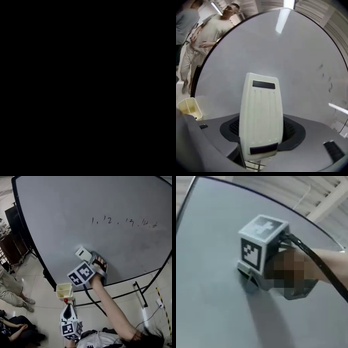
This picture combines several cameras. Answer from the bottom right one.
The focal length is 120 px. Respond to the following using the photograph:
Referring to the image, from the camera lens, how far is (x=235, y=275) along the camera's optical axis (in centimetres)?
34.2

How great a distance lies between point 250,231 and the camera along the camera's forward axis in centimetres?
21.3

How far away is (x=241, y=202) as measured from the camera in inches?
19.77

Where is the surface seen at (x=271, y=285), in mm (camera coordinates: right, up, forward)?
(20, -48, 247)

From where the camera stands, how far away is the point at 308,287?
0.223 metres

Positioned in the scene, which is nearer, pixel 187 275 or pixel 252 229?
pixel 252 229

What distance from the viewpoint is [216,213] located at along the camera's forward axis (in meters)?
0.406

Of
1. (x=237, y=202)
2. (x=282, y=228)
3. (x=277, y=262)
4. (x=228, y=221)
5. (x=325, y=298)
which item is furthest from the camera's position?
(x=325, y=298)

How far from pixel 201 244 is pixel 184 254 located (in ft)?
0.197

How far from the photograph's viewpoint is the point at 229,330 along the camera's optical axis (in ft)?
0.864

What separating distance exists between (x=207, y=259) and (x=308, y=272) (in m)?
0.254

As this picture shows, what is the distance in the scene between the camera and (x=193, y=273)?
272mm

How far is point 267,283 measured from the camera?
245 mm

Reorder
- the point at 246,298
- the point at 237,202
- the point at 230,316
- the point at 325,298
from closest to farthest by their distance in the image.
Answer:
the point at 230,316
the point at 246,298
the point at 237,202
the point at 325,298

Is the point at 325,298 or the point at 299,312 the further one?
the point at 325,298

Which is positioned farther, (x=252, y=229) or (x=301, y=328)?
(x=301, y=328)

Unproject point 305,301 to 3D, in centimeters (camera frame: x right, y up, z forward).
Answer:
(18.3, -15.0, 47.9)

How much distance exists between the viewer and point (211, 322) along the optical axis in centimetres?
24.5

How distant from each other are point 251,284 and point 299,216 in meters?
0.603

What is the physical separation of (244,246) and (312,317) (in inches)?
17.10

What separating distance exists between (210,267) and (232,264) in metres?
0.071

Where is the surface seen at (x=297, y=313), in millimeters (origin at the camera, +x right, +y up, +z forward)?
(143, -181, 430)

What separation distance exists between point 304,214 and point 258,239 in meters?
2.335
